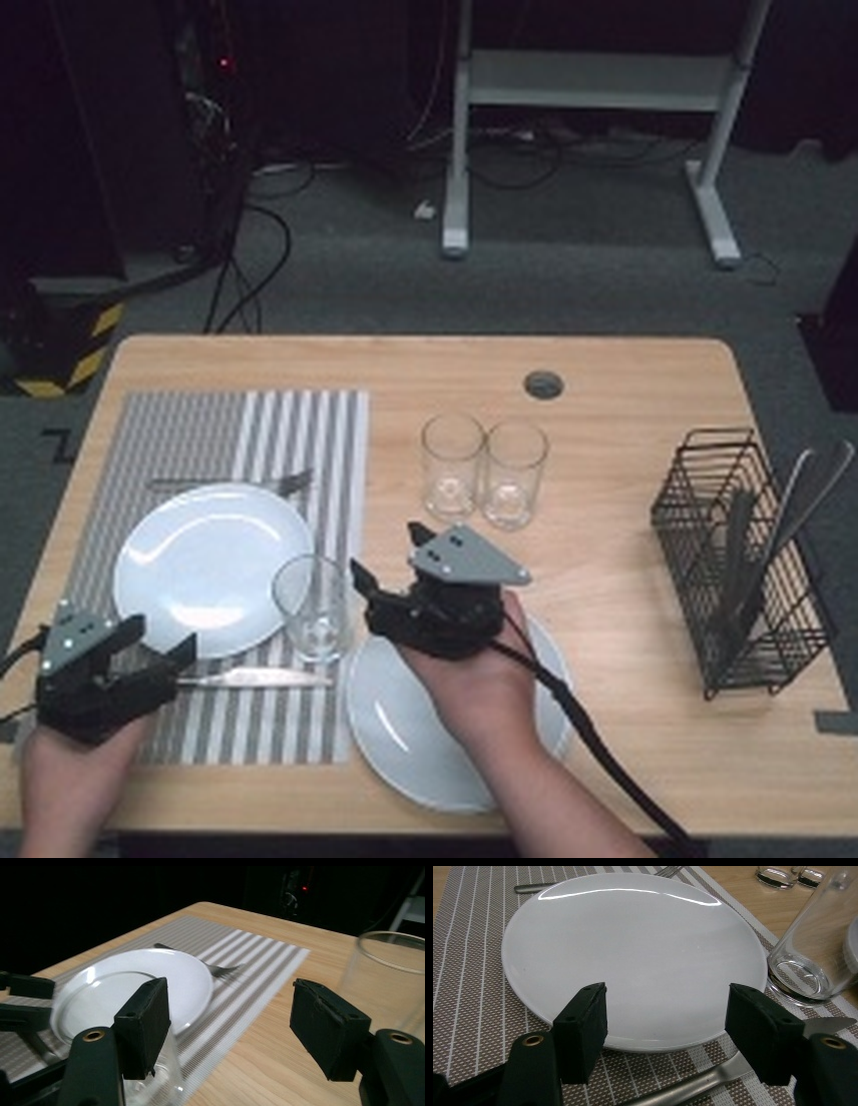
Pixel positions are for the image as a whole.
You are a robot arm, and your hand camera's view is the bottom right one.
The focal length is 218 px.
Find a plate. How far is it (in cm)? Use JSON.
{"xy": [634, 956], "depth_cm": 17.6}
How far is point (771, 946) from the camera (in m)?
0.215
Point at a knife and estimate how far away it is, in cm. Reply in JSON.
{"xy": [712, 1076], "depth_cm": 12.2}
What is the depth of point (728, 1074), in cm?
12.4
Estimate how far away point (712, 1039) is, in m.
0.122
